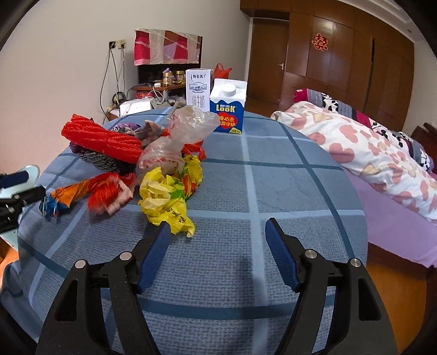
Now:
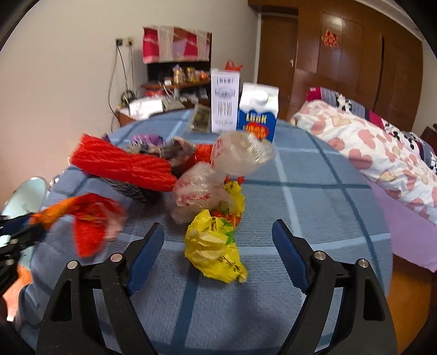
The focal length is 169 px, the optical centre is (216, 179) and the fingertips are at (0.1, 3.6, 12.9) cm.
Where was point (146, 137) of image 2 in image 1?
[125, 124]
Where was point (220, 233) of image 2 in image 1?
[168, 185]
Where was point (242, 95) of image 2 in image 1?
[213, 88]
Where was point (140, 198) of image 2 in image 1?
[114, 170]
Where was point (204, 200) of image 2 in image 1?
[160, 163]
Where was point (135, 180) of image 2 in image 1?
[109, 150]
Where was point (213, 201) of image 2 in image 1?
[169, 164]
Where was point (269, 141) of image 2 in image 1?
[238, 129]
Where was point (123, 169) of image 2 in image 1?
[100, 139]
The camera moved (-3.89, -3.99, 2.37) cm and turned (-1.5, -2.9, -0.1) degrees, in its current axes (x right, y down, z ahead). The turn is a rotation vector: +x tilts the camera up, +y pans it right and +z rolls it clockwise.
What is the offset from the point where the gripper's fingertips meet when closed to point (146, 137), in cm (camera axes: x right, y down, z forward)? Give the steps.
In image 1: (125, 124)
Lens distortion: too large to triangulate
Depth ~ 24.4 cm
Right of the camera ~ -11.0 cm
Down from the camera ~ -6.5 cm
From the fingertips = (right, down, depth) - fingertips = (-11.0, -6.5, 24.4) - (0.1, 3.6, 12.9) = (-11.1, -10.1, 11.5) cm
Is that point where the fingertips would close? no
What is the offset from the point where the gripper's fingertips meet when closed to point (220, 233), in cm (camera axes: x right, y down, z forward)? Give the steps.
In image 1: (168, 185)
Lens distortion: small
With the camera's turn undone = (168, 185) rotated by (1.5, 2.9, 0.1) degrees = (177, 180)
Parallax in y = 180 - 233 = -53 px
Pixels from centre = 180 - 179 = 1 px
Depth = (focal length * move down - pixels from centre * move ahead) / parallax = (169 * (-3.99) - 1 * 2.37) / (-53) = (-674.31 - 2.37) / (-53) = -676.68 / (-53) = 12.8 cm
Right of the camera ~ 0.3 cm
Down from the camera ~ 4.3 cm
From the fingertips = (right, down, depth) - fingertips = (0.3, 4.3, 12.8) - (0.1, 3.6, 12.9) = (0.2, 0.7, -0.1) cm
Is that point where the fingertips would close? yes
